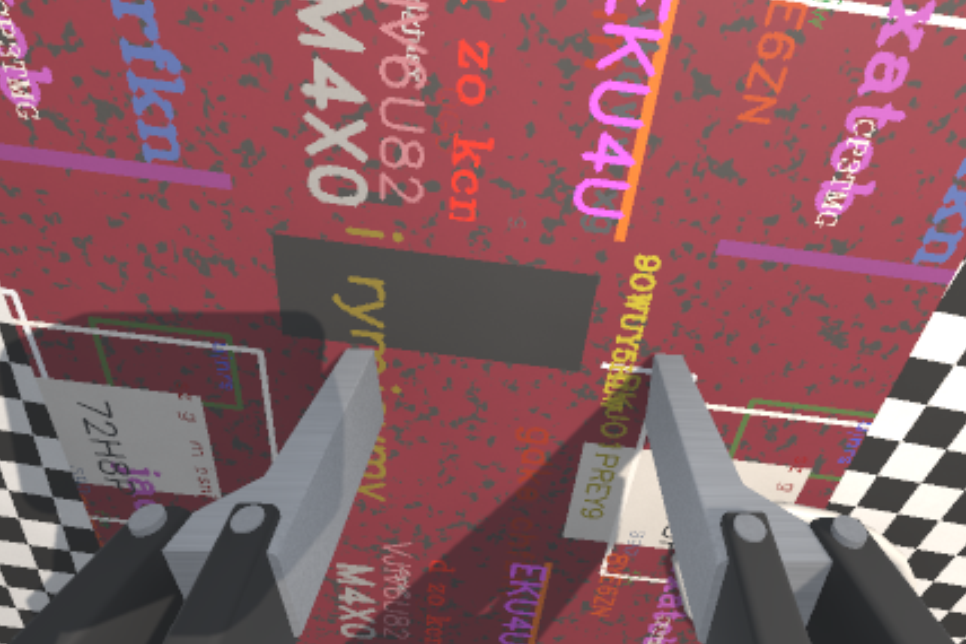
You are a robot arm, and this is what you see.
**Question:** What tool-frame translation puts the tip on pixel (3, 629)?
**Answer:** 183 mm left; 115 mm down; 8 mm forward

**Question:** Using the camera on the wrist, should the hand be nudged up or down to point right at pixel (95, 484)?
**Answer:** Down

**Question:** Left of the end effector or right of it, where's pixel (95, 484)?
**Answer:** Left

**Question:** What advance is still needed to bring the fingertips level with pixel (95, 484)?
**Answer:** 5 mm

